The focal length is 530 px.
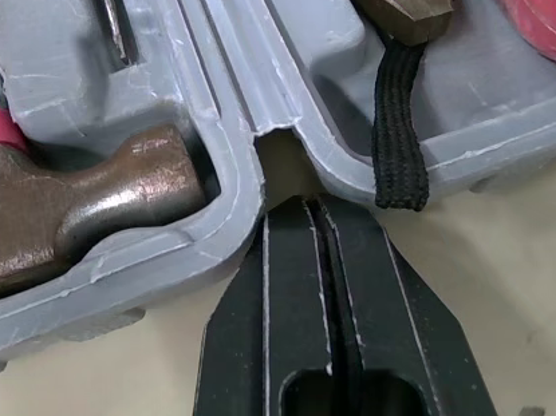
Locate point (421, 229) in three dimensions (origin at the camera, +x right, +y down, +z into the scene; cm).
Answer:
(2.7, 0.4, 10.0)

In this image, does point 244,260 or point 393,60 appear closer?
point 244,260

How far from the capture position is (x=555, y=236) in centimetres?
9.8

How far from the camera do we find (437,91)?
0.326 feet

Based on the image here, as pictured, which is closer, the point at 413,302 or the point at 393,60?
the point at 413,302

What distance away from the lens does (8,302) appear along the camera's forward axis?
8.4 cm

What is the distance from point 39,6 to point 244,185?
0.210 ft

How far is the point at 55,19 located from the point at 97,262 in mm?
56

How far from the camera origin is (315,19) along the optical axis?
0.327 ft

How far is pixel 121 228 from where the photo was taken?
0.090 m

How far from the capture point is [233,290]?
0.074 meters

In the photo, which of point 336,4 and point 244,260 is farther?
point 336,4

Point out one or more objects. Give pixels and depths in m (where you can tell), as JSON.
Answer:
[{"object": "black cord", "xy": [406, 127]}, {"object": "hammer", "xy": [19, 213], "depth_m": 0.089}]

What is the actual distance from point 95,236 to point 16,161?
0.022 meters

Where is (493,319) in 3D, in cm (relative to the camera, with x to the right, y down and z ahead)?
(3.8, 2.0, 9.5)

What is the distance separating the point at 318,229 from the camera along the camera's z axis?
8.8 centimetres

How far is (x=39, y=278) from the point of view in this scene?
87 mm
